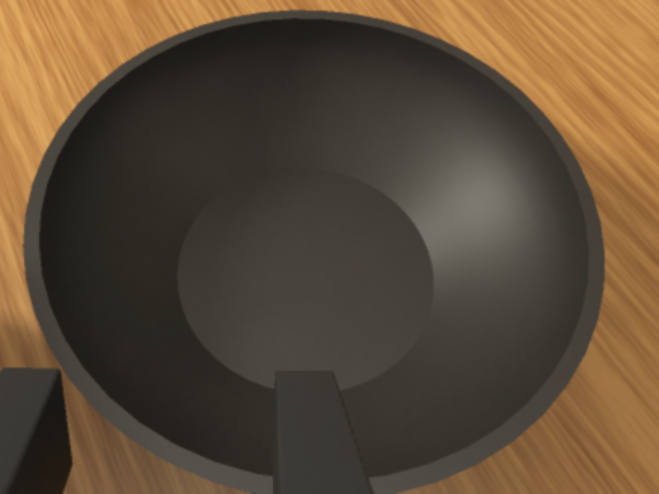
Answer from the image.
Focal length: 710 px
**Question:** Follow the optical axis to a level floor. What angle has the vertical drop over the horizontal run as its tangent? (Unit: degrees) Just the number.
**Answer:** 59

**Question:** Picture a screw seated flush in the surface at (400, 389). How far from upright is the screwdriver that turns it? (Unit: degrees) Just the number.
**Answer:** 36

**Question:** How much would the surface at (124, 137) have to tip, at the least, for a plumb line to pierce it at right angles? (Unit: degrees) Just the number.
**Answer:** 54

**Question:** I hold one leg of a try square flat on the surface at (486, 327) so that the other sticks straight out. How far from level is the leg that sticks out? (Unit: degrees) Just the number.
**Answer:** 49

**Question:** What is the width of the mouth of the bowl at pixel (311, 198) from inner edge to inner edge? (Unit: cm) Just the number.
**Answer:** 10

